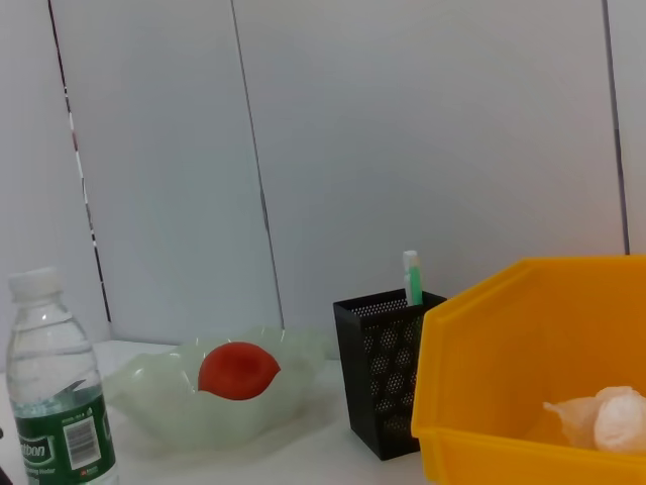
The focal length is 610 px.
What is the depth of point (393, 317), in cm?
45.0
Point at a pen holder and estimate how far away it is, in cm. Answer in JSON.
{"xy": [389, 385], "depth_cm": 45.3}
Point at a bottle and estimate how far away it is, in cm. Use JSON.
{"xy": [57, 404], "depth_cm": 41.6}
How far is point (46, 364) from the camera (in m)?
0.417
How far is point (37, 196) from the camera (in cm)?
93.4
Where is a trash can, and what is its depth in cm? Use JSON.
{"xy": [505, 404], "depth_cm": 44.0}
